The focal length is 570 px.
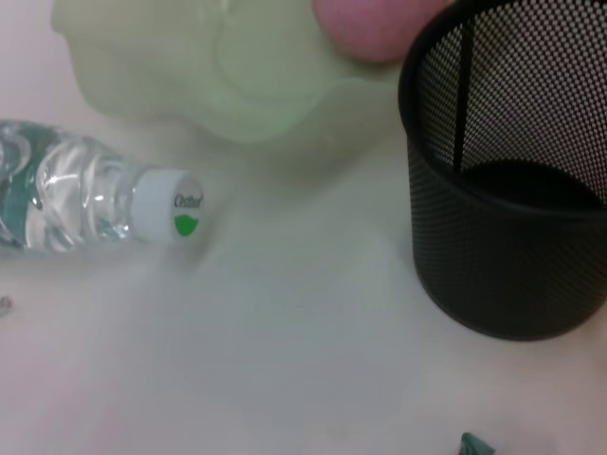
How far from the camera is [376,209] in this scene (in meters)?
0.263

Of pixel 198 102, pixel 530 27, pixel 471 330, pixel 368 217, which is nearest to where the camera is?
pixel 530 27

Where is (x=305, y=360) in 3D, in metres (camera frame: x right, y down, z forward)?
(-0.002, 0.054, 0.236)

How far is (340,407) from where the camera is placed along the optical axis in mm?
224

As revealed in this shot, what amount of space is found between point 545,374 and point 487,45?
0.400ft

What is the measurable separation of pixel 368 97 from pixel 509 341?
13.8 cm

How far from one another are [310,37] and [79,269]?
0.558 ft

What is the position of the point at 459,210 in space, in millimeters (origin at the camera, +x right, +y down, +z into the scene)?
(42, -5, 160)

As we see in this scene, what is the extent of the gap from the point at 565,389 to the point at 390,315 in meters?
0.070

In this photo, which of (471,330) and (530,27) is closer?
(530,27)

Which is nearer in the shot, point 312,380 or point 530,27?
point 530,27

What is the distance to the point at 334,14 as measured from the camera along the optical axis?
0.865 feet

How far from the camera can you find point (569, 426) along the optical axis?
0.679 feet

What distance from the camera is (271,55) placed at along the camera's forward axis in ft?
1.025

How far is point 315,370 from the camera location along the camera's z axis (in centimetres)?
23.3

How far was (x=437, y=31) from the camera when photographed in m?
0.172

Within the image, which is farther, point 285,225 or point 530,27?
point 285,225

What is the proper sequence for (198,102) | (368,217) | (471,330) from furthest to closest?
(198,102) > (368,217) > (471,330)

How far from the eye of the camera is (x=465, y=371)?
222 millimetres

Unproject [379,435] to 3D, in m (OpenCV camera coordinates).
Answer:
(0.026, 0.078, 0.217)

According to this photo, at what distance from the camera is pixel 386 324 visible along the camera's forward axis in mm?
236

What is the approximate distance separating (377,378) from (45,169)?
15.8 centimetres

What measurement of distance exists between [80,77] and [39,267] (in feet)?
0.382
